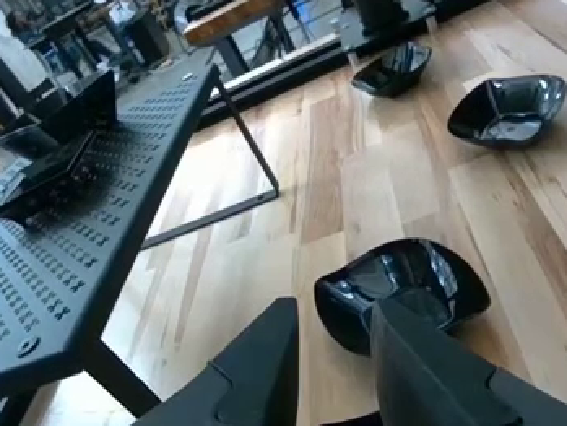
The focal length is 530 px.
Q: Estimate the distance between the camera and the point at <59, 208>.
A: Roughly 32.0 centimeters.
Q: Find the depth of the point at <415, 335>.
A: Close to 8.6 centimeters.
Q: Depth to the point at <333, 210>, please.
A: It's 45.0 centimeters away.
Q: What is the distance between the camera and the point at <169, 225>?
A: About 58.2 centimeters from the camera.
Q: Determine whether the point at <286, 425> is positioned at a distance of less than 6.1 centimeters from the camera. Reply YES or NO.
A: NO
